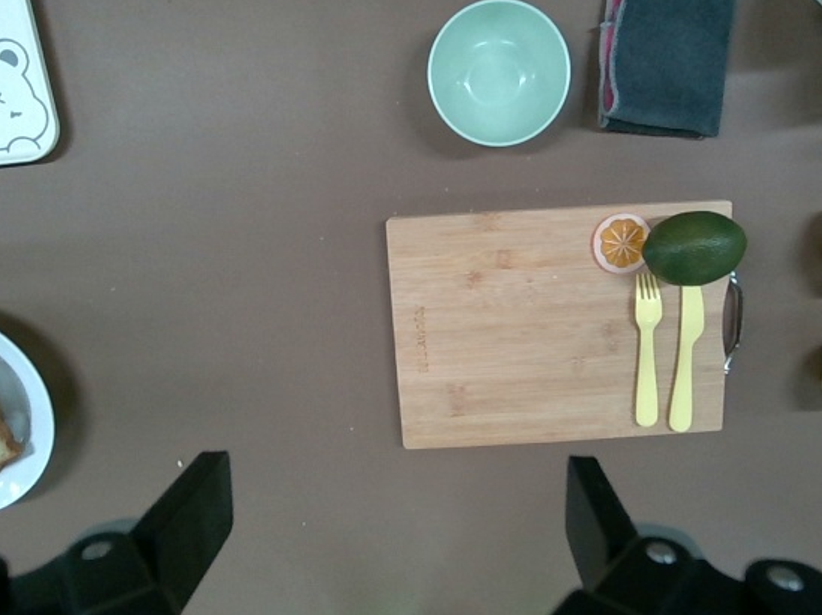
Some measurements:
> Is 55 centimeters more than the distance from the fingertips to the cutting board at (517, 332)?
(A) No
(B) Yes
B
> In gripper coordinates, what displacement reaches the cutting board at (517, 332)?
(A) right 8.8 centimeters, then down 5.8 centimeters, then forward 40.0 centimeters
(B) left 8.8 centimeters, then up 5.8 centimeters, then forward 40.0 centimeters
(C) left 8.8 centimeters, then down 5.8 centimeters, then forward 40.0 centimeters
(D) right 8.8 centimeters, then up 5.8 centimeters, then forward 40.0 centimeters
A
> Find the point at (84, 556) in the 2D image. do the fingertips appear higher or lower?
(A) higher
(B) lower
A
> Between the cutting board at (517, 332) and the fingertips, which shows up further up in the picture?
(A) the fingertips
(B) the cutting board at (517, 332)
B
